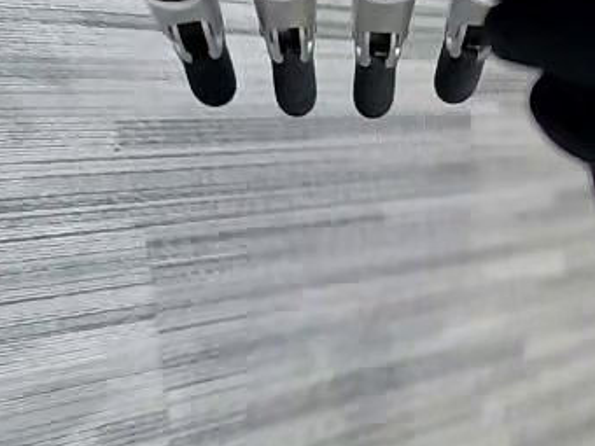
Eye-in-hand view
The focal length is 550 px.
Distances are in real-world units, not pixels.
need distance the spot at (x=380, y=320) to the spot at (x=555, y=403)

0.352 metres

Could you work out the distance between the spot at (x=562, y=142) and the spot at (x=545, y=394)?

0.913 metres

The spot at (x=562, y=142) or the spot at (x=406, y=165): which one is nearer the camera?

the spot at (x=562, y=142)

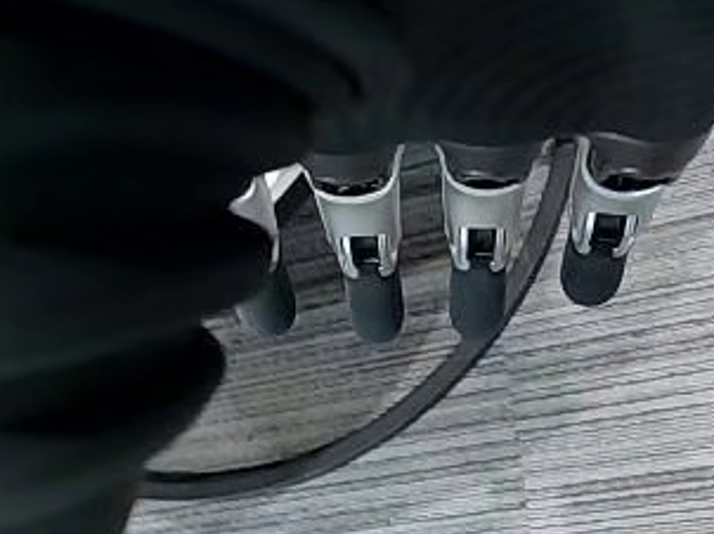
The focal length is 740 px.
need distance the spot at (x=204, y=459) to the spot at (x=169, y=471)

0.037 metres

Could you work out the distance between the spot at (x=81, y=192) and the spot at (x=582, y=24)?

0.050 metres

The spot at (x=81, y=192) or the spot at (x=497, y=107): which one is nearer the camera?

the spot at (x=81, y=192)

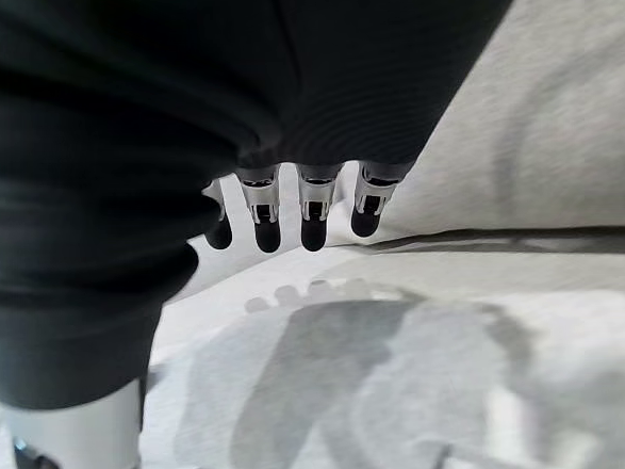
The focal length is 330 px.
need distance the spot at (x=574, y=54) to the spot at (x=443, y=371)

0.144 metres

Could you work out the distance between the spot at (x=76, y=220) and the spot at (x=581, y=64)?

0.192 metres

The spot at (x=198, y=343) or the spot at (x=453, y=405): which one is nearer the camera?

the spot at (x=453, y=405)

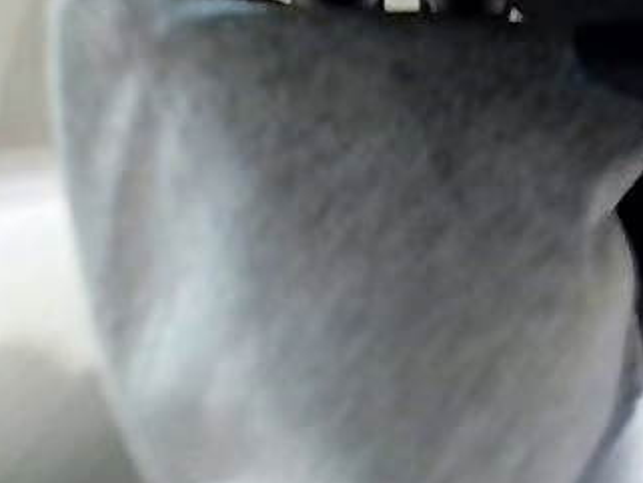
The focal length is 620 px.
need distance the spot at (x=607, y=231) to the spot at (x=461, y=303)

0.021 metres

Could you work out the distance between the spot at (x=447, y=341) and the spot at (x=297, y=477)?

0.024 metres

